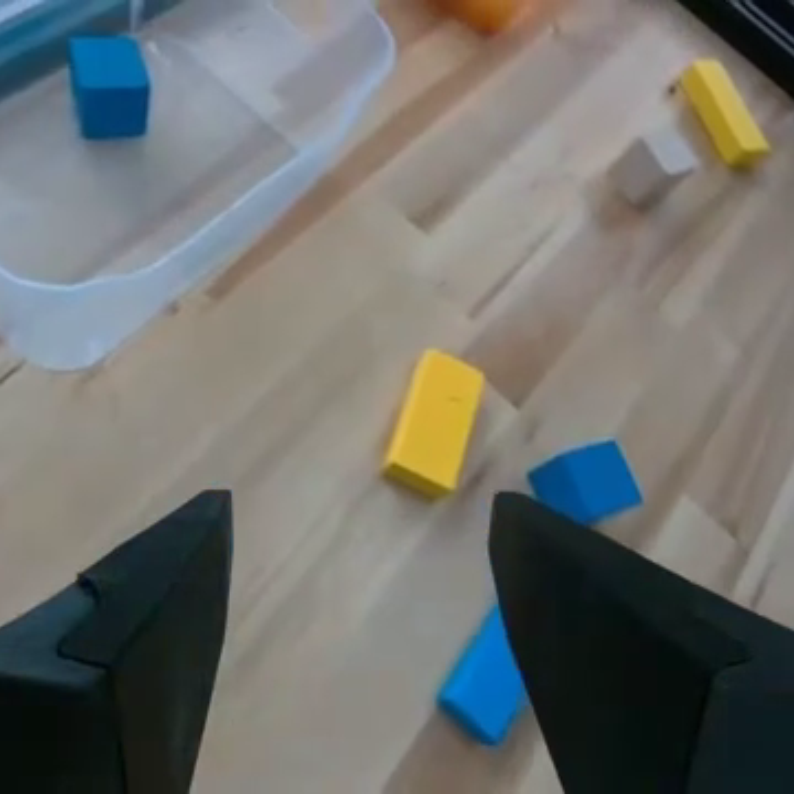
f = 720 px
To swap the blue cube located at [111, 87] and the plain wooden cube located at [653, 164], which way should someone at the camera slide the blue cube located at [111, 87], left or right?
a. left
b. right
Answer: b. right
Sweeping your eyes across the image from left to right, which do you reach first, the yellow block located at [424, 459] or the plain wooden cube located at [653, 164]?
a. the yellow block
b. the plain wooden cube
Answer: a. the yellow block
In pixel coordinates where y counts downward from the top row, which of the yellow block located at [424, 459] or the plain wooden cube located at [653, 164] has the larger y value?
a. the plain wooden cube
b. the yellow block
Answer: b. the yellow block
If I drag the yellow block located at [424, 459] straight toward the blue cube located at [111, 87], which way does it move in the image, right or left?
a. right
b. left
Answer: b. left
